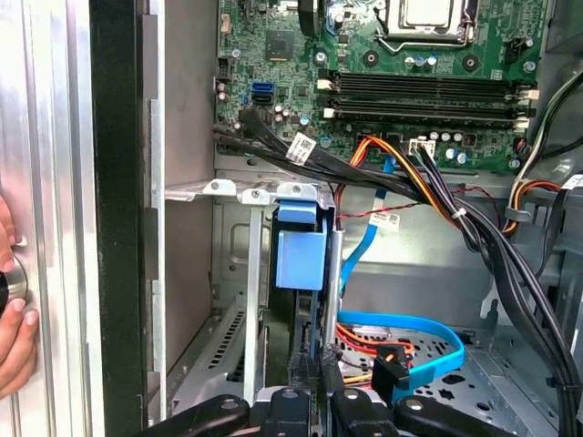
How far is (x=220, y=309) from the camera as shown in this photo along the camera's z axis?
0.326 m

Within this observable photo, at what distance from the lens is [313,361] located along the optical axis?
17.0cm

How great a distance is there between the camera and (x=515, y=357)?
0.912 feet

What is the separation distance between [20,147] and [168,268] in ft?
0.743

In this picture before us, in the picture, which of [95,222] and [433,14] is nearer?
[95,222]

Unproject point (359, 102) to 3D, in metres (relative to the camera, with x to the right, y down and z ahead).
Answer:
(0.053, -0.092, 0.275)

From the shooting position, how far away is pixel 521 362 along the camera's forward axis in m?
0.270

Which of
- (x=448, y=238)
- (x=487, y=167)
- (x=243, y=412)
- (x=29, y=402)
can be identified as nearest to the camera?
(x=243, y=412)

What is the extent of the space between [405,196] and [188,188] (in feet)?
0.468

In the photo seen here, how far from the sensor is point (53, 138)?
327mm

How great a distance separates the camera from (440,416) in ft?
0.315

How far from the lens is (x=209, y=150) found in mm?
287

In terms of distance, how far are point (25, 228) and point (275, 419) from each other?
13.99 inches

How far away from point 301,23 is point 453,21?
11.9 centimetres

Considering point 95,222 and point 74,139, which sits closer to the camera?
point 95,222

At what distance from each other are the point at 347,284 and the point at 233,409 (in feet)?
0.776

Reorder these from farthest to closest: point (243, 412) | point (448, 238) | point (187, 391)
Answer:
point (448, 238) → point (187, 391) → point (243, 412)

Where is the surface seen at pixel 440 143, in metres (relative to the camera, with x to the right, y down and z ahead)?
(0.117, -0.063, 0.281)

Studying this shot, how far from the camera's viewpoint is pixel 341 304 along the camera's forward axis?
0.333 metres

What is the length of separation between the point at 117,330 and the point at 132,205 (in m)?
0.056

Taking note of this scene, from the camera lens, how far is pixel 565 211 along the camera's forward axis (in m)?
0.224

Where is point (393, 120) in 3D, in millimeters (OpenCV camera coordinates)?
(78, -78, 272)

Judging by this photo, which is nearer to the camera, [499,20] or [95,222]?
[95,222]
